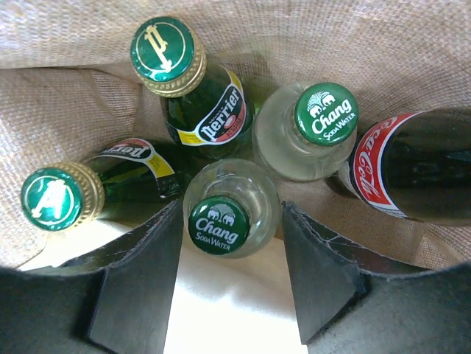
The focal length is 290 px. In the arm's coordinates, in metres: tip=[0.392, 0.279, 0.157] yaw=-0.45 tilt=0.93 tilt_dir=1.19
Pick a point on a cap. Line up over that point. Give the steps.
Cap: at (326, 110)
Where the gripper would land: (231, 210)
Error right in the picture: about 0.042 m
Error up in the picture: about 0.042 m
Picture right, in the arm's axes = (cos(yaw), sin(yaw)) = (cos(-0.45), sin(-0.45)) = (0.900, -0.435)
Picture up, in the arm's axes = (-sin(yaw), cos(yaw)) = (0.435, 0.900)
Move = error right * picture right + error up * picture up = 0.042 * (0.900, -0.435) + 0.042 * (0.435, 0.900) = (0.056, 0.020) m
Goal = tip + move = (0.392, 0.279) + (0.056, 0.020) = (0.448, 0.299) m
Distance to move = sqrt(0.056^2 + 0.020^2) = 0.059 m
Lined up to begin with (within 0.02 m)? 0.059 >= 0.02, so no
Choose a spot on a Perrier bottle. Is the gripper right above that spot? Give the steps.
Perrier bottle: at (126, 182)
Where the gripper would land: (231, 210)
Error right in the picture: about -0.056 m
Error up in the picture: about 0.014 m
Picture right, in the arm's axes = (cos(yaw), sin(yaw)) = (cos(-0.45), sin(-0.45)) = (0.900, -0.435)
Picture up, in the arm's axes = (-sin(yaw), cos(yaw)) = (0.435, 0.900)
Move = error right * picture right + error up * picture up = -0.056 * (0.900, -0.435) + 0.014 * (0.435, 0.900) = (-0.044, 0.037) m
Goal = tip + move = (0.392, 0.279) + (-0.044, 0.037) = (0.348, 0.316) m
Distance to move = sqrt((-0.044)^2 + 0.037^2) = 0.057 m
Lined up (within 0.02 m)? 0.057 >= 0.02, so no
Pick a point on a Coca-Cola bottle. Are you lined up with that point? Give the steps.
Coca-Cola bottle: at (408, 167)
Where the gripper would land: (231, 210)
Error right in the picture: about 0.080 m
Error up in the picture: about 0.020 m
Picture right, in the arm's axes = (cos(yaw), sin(yaw)) = (cos(-0.45), sin(-0.45)) = (0.900, -0.435)
Picture up, in the arm's axes = (-sin(yaw), cos(yaw)) = (0.435, 0.900)
Move = error right * picture right + error up * picture up = 0.080 * (0.900, -0.435) + 0.020 * (0.435, 0.900) = (0.081, -0.017) m
Goal = tip + move = (0.392, 0.279) + (0.081, -0.017) = (0.473, 0.262) m
Distance to move = sqrt(0.081^2 + (-0.017)^2) = 0.083 m
Lined up (within 0.02 m)? 0.083 >= 0.02, so no
